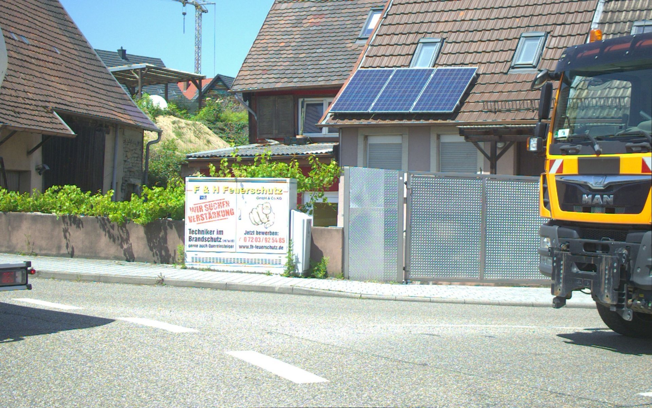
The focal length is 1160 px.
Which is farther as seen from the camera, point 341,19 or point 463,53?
point 341,19

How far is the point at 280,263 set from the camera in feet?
62.6

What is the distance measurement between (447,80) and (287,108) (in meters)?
6.49

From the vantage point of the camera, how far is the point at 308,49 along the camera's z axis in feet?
102

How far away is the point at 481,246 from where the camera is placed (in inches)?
776

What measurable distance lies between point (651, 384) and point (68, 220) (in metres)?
13.6

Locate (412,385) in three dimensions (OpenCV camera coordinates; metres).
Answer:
(0.65, 1.34, 8.50)

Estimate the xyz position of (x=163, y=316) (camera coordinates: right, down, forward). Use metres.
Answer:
(-1.81, 1.30, 13.14)

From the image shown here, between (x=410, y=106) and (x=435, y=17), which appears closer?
(x=410, y=106)

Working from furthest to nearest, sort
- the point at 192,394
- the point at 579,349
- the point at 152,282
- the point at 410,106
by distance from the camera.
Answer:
the point at 410,106
the point at 152,282
the point at 579,349
the point at 192,394

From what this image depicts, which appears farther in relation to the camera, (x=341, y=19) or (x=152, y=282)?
(x=341, y=19)

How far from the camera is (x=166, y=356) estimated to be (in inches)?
387

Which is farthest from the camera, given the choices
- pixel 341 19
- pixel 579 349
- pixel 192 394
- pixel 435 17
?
pixel 341 19

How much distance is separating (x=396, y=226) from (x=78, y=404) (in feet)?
39.2

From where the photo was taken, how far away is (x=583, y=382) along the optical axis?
29.6ft

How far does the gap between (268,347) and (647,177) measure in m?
3.72

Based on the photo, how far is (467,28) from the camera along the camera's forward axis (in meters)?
26.5

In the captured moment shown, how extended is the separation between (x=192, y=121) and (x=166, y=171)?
12.1m

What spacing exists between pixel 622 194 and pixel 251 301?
6.43 metres

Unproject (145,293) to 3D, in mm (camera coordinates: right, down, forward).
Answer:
(-2502, 1305, 16325)

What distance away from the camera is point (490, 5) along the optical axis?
26.7 m

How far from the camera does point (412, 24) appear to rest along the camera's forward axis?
2729 centimetres

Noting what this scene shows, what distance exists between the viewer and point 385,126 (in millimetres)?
25107
